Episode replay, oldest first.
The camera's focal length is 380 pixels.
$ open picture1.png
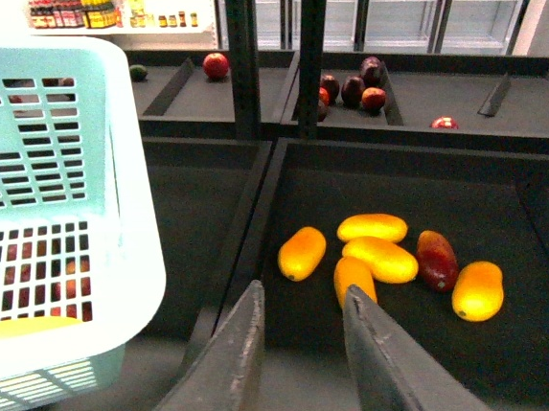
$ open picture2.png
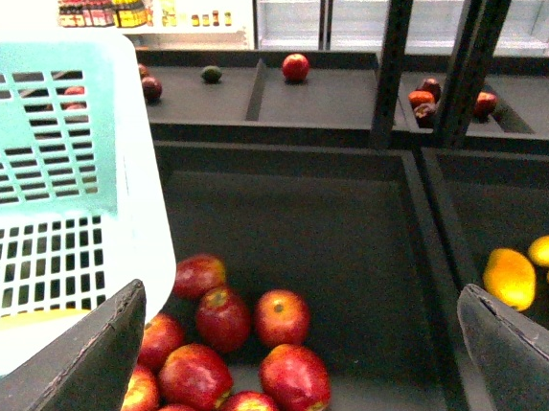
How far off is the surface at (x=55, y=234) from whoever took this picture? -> 39.7 cm
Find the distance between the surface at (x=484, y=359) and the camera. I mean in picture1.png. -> 51.0 cm
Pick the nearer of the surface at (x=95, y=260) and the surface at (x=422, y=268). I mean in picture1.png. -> the surface at (x=95, y=260)
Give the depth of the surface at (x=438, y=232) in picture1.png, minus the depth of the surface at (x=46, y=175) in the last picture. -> 35.0 cm
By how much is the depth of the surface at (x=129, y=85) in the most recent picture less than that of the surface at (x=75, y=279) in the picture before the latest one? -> 10.9 cm
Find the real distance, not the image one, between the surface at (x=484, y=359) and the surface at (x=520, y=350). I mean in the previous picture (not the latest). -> 6.0 cm
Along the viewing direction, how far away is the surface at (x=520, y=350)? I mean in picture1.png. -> 52.3 cm
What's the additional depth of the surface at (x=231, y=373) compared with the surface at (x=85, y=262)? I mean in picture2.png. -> 11.7 cm
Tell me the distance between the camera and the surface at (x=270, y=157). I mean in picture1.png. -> 87.8 cm
